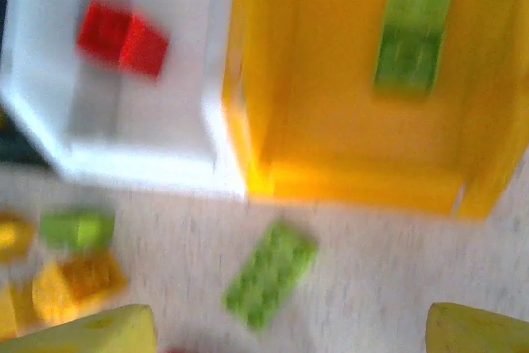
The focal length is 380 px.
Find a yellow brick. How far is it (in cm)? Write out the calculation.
Pixel: (4, 235)
Edge pixels: (3, 213), (3, 263)
Size in the image = 263 - 213 = 50 px
True size ~ 3.5 cm
Distance from the camera = focal length * true size / size in the image = 380 * 3.5 / 50 = 26.6 cm
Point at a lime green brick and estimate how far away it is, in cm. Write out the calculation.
Pixel: (268, 279)
Edge pixels: (239, 318), (299, 233)
Size in the image = sqrt((299 - 239)**2 + (318 - 233)**2) = 104 px
True size ~ 6.3 cm
Distance from the camera = focal length * true size / size in the image = 380 * 6.3 / 104 = 23.0 cm
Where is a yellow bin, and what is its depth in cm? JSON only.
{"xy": [317, 136], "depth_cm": 22.5}
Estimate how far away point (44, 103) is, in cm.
20.2
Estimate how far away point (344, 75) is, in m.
0.222
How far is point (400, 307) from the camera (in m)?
0.215
